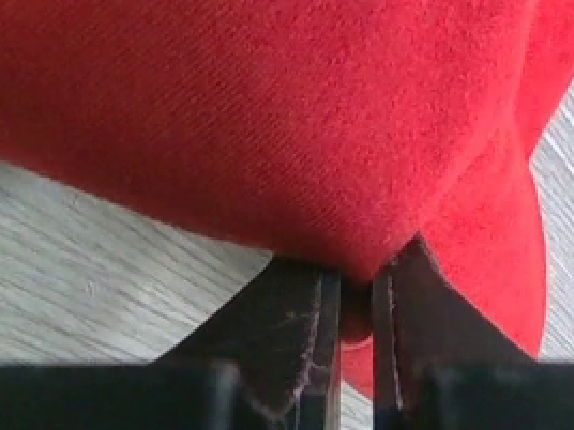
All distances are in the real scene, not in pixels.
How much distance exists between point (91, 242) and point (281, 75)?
93mm

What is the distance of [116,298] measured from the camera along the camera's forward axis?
198 millimetres

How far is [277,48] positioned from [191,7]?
12 mm

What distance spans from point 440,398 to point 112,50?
0.081 metres

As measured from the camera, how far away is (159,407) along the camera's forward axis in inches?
1.36

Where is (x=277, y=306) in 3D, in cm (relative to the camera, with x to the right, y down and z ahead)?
(-0.1, 1.0, 9.7)

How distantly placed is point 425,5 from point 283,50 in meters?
0.026

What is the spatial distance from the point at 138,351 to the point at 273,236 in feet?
0.319

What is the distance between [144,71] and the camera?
0.349ft

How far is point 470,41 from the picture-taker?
12.7 cm

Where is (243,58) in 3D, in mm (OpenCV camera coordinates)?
(-5, -20, 107)

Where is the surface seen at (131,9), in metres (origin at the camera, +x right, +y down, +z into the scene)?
(-0.019, -0.025, 0.104)

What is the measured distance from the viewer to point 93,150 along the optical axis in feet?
0.369

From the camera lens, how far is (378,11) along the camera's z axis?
0.116 metres

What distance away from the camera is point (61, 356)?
0.631 feet

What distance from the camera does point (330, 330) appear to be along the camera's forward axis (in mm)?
94

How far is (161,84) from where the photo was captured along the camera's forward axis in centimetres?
10.7

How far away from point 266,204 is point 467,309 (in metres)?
0.033
